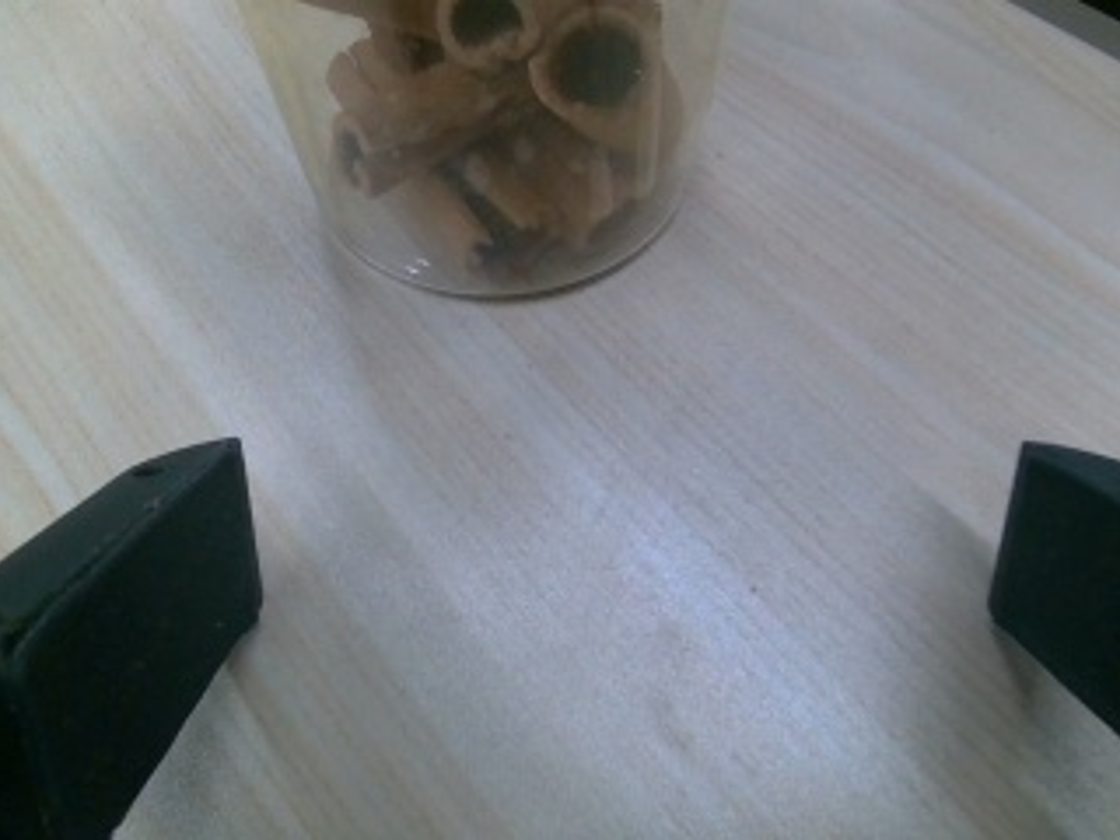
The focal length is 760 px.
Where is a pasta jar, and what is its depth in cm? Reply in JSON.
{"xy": [491, 117], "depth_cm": 9.4}
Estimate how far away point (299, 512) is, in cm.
10.2
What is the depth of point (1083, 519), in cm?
7.4
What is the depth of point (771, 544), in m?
0.100
